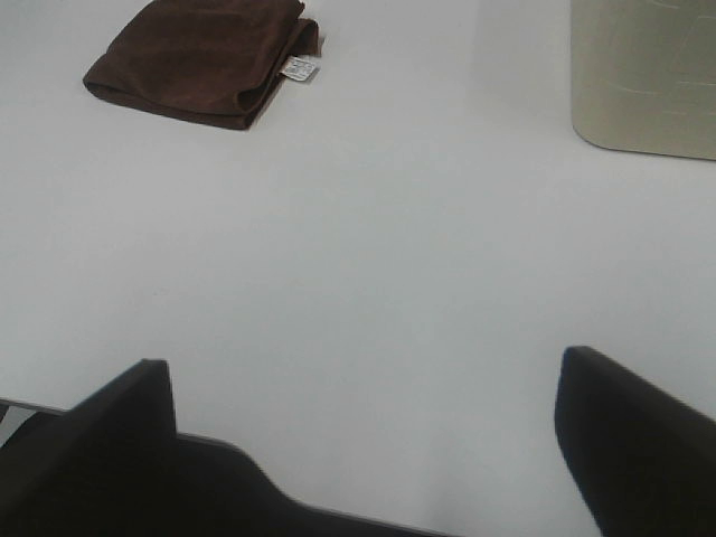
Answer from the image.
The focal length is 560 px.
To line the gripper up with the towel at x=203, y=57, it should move 12.7 centimeters to the left and 5.3 centimeters up.
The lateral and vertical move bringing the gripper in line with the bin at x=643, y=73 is 18.3 centimeters to the right and 4.9 centimeters up.
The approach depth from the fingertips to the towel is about 42.1 centimeters.
